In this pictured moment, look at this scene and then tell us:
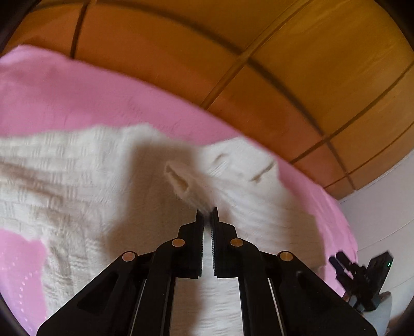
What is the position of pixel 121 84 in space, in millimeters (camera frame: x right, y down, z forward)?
(-159, -166, 233)

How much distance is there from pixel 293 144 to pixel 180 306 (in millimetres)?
465

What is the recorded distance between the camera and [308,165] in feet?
1.64

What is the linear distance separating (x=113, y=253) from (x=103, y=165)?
3.45 inches

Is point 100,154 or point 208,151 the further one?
point 208,151

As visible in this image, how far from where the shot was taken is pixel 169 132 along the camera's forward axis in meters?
0.24

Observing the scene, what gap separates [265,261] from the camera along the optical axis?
0.07 m

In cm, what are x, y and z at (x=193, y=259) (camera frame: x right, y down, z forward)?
(-0.7, 4.3, 7.3)

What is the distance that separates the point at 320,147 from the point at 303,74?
0.875 ft

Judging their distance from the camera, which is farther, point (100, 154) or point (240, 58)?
point (240, 58)

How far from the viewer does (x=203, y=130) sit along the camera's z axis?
298 millimetres

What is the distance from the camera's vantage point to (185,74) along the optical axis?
26.9cm

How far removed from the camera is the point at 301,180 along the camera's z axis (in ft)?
1.62

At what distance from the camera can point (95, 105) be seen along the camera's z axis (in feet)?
0.60

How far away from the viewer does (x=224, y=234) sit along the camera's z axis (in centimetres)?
9.4

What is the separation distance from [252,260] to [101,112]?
9.77 inches

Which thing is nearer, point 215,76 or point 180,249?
point 180,249
